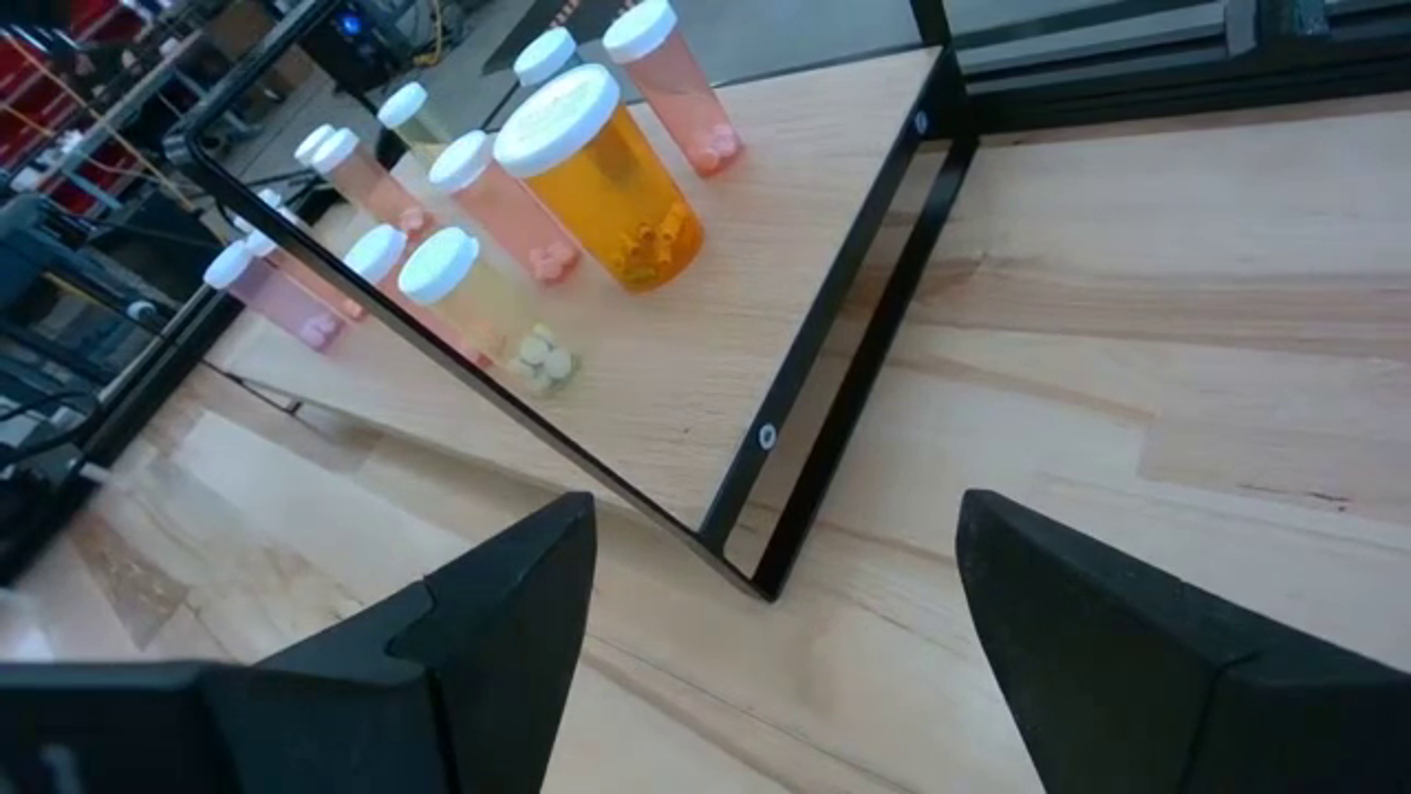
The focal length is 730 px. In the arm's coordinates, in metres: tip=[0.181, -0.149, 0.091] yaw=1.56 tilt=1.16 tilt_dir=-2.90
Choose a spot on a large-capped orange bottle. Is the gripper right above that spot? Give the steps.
Large-capped orange bottle: at (602, 164)
Where the gripper would land: (965, 721)
Offset right in the image ≈ -0.040 m
Offset up in the image ≈ 0.126 m
Image right, in the arm's axes = (cos(yaw), sin(yaw)) = (cos(1.56), sin(1.56)) = (0.011, 1.000)
Image up, in the arm's axes = (-sin(yaw), cos(yaw)) = (-1.000, 0.011)
Move = offset right · image right + offset up · image up = -0.040 · (0.011, 1.000) + 0.126 · (-1.000, 0.011) = (-0.126, -0.039) m
New position = tip + move = (0.181, -0.149) + (-0.126, -0.039) = (0.055, -0.188) m
Distance to move = √((-0.126)² + (-0.039)²) = 0.132 m
Lined up (within 0.02 m)? 0.132 ≥ 0.02, so no
